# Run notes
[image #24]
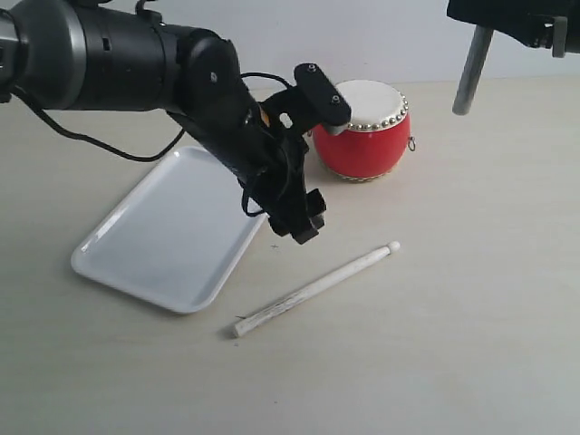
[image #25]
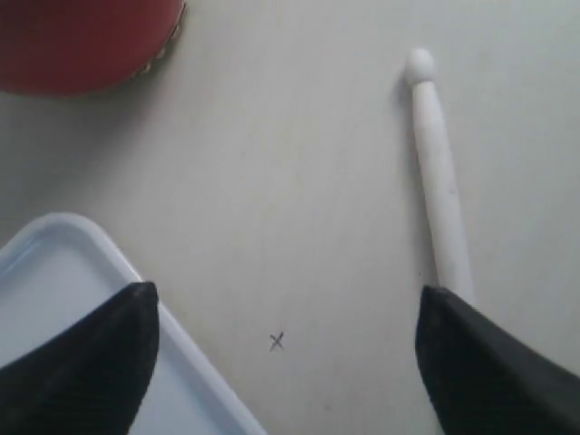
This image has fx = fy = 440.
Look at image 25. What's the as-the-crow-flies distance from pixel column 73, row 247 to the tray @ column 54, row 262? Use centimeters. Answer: 1.4
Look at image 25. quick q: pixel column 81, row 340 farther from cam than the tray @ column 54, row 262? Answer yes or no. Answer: No.
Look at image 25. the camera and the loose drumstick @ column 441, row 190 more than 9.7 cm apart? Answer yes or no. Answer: Yes.
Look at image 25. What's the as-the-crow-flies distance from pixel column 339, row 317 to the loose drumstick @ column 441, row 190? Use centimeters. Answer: 7.7
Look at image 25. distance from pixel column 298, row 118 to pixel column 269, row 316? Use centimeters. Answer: 10.1
